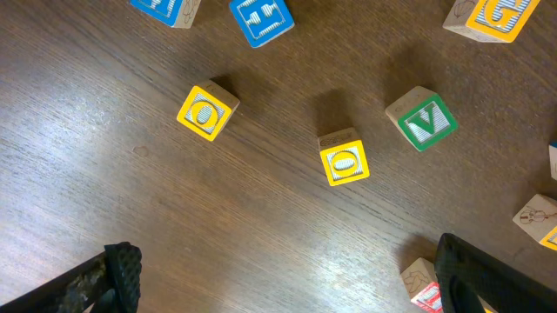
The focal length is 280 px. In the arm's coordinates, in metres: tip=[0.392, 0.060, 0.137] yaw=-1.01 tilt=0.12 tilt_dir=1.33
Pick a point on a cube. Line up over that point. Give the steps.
Cube: at (210, 105)
Spot straight below the gripper: (292, 133)
Error right in the picture ≈ -0.056 m
Error up in the picture ≈ 0.027 m
Picture right, in the arm's axes = (cos(yaw), sin(yaw)) = (cos(-1.01), sin(-1.01)) = (0.532, -0.847)
Picture up, in the arm's axes = (-sin(yaw), cos(yaw)) = (0.847, 0.532)
Move = error right × picture right + error up × picture up = -0.056 × (0.532, -0.847) + 0.027 × (0.847, 0.532) = (-0.007, 0.062) m
Target = tip + move = (0.392, 0.060) + (-0.007, 0.062) = (0.385, 0.122) m
Length of the move = √((-0.007)² + 0.062²) = 0.062 m
Lined up already (within 0.02 m)? 0.062 ≥ 0.02, so no
